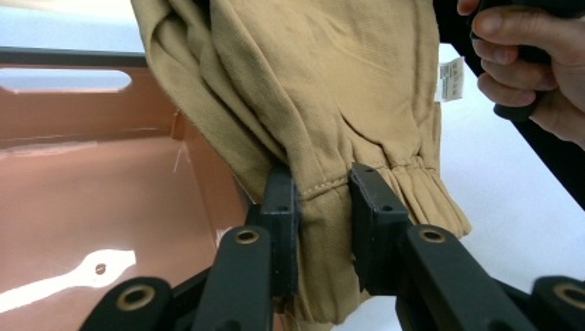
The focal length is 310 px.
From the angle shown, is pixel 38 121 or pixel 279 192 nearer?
pixel 279 192

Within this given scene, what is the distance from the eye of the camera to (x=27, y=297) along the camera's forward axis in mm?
206

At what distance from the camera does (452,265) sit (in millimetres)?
61

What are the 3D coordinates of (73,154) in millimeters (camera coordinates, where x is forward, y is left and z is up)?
(258, 185, 9)

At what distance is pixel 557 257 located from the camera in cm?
46.0

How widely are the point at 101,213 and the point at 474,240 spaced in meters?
0.436

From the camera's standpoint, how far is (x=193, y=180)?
0.291 meters

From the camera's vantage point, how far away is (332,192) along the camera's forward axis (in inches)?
3.73

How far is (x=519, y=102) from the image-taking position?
214 mm

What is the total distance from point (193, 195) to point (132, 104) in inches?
3.76

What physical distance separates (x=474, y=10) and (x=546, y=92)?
0.259 feet

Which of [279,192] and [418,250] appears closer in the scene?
[418,250]

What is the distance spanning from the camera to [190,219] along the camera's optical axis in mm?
270

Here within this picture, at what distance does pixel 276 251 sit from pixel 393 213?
0.031 meters

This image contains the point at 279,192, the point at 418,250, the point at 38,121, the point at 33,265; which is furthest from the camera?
the point at 38,121

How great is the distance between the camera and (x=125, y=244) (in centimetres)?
24.1

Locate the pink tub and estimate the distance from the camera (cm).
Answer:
(89,180), 25.0 cm

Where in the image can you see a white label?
(452, 78)

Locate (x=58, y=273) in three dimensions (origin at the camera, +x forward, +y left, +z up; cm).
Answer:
(21.8, 16.7, -7.7)
